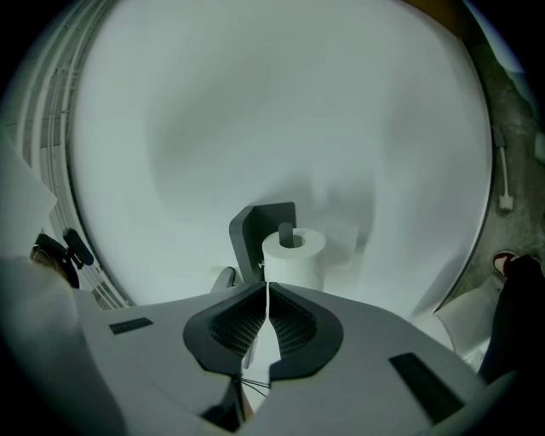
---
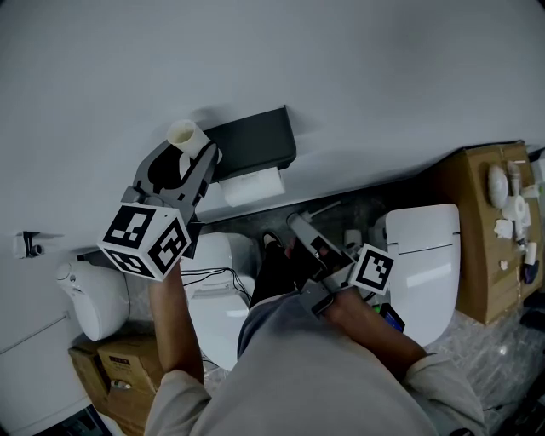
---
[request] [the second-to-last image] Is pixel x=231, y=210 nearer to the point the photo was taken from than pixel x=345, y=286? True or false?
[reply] true
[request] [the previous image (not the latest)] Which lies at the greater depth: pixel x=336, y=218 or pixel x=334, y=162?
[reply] pixel x=336, y=218
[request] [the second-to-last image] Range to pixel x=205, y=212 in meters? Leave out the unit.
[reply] 0.260
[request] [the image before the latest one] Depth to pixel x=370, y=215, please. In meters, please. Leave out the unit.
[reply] 0.223
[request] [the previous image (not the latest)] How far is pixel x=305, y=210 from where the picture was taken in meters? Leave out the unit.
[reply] 0.236
